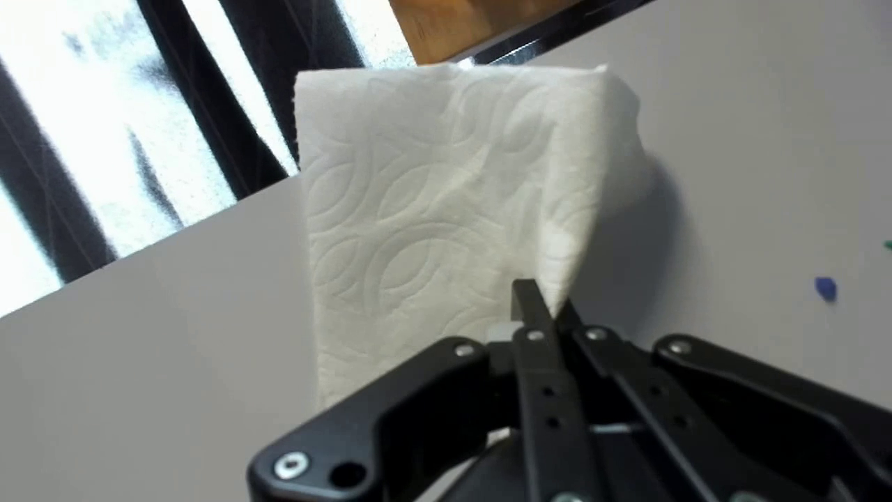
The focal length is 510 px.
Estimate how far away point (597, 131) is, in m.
0.141
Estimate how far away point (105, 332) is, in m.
0.208
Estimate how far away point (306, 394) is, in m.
0.206
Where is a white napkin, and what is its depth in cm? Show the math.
Position in the image: (460, 157)
Endpoints: (309, 239), (596, 214)
Apparent size = √((596 − 309)² + (239 − 214)²) = 288 px
Physical size ≈ 9.0 cm
Depth = focal length × physical size ÷ apparent size = 510 × 9.0 ÷ 288 = 15.9 cm
